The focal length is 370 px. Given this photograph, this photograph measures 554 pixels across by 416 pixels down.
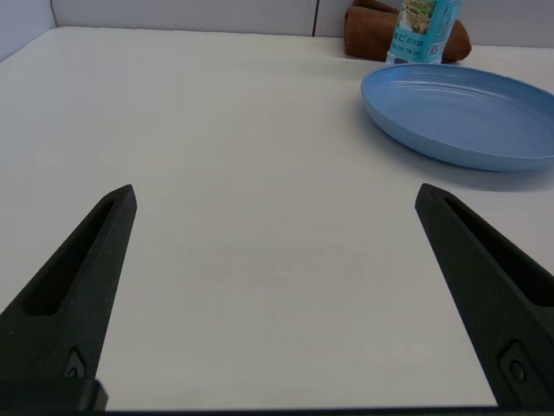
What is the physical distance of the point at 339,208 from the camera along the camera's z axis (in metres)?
0.278

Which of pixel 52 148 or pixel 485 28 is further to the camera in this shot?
pixel 485 28

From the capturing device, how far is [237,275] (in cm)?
22.2

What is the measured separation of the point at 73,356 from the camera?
0.230ft

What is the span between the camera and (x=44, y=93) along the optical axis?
1.266 feet

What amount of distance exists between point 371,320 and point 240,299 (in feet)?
0.240

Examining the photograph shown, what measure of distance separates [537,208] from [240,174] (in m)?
0.231

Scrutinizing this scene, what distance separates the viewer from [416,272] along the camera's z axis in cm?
23.6

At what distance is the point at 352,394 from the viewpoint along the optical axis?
6.87 inches

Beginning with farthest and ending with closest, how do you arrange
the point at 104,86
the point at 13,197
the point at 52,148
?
the point at 104,86 > the point at 52,148 > the point at 13,197

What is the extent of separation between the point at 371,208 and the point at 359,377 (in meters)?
0.133

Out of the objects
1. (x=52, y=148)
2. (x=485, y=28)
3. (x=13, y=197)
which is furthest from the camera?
(x=485, y=28)

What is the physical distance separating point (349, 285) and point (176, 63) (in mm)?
384

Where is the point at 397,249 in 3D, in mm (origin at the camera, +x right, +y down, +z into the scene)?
(79, 28, 250)

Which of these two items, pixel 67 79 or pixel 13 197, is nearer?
pixel 13 197

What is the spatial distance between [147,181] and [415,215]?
204 mm

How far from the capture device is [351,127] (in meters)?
0.375

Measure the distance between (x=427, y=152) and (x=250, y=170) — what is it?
0.153 metres

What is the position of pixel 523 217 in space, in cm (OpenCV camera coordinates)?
(18.3, 0.7, 28.7)

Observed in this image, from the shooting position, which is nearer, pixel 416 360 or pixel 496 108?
pixel 416 360

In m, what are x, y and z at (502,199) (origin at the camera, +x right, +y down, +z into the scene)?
(0.177, -0.006, 0.303)

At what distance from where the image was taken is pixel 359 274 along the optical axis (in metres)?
0.231

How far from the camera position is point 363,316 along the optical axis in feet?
0.683
